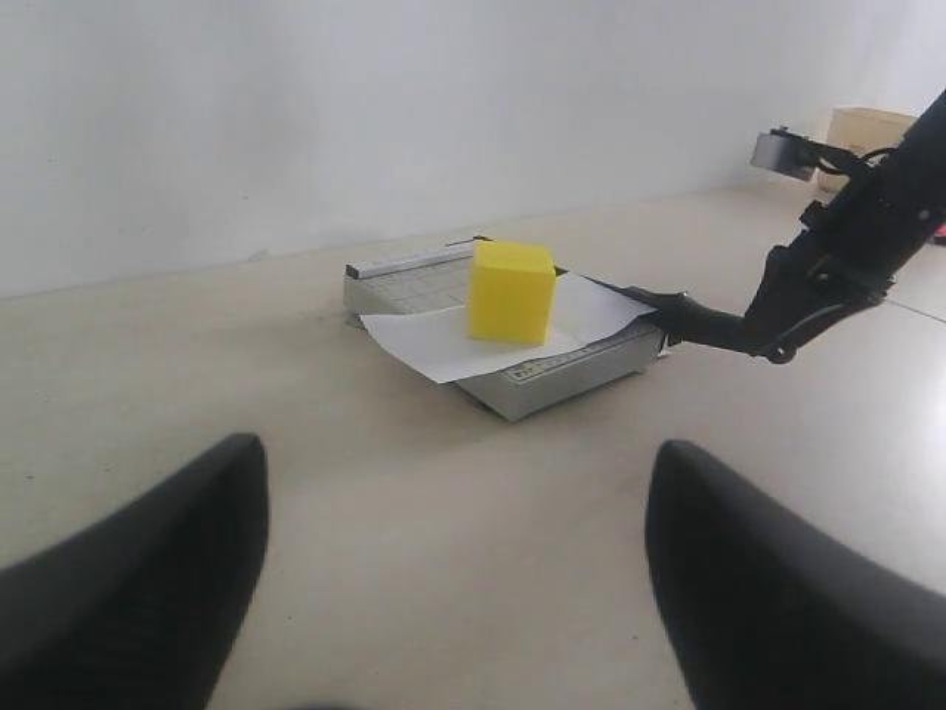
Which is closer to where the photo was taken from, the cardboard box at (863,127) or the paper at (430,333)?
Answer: paper
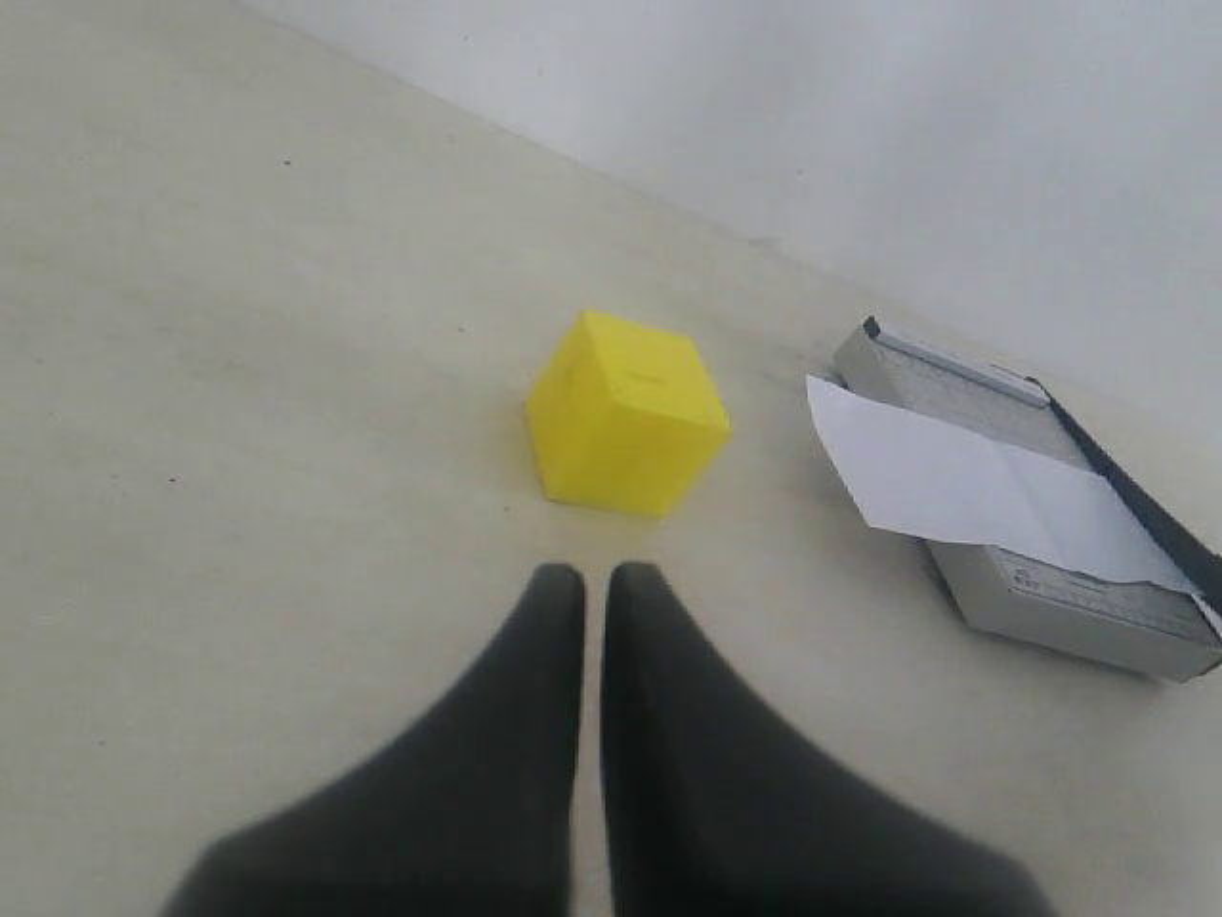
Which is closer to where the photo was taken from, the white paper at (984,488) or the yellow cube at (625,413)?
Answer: yellow cube
